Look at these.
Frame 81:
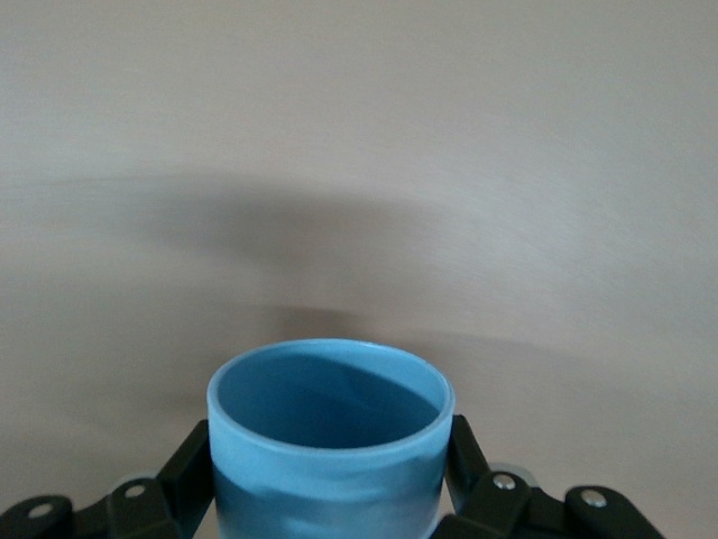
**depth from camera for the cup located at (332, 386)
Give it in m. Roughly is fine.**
around 0.18m

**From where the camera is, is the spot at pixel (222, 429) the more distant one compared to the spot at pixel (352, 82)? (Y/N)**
N

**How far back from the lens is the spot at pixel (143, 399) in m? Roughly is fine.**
around 0.26m

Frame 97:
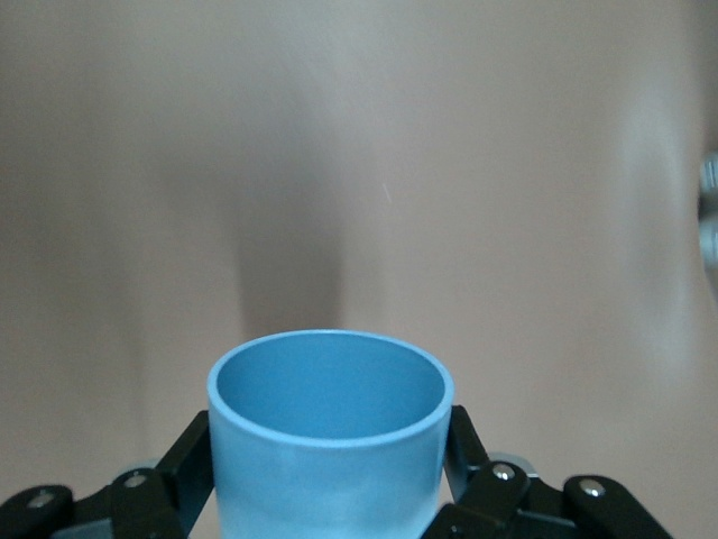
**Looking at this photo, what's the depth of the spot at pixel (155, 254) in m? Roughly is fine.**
around 0.31m

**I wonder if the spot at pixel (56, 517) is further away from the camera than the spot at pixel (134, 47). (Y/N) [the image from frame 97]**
N

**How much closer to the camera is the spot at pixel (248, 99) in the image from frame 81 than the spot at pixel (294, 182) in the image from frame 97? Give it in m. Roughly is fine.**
0.08m

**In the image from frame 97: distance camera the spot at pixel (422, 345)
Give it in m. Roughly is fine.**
around 0.33m

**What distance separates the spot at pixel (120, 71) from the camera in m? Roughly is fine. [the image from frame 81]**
around 0.24m

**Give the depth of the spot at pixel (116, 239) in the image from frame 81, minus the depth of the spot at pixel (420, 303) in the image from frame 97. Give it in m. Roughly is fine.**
-0.08m

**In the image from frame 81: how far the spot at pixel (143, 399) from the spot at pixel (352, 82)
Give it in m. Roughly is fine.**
around 0.22m

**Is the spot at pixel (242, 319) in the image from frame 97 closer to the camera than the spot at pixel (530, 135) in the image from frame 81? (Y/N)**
N

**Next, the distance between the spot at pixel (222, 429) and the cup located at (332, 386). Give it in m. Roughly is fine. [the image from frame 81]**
around 0.07m

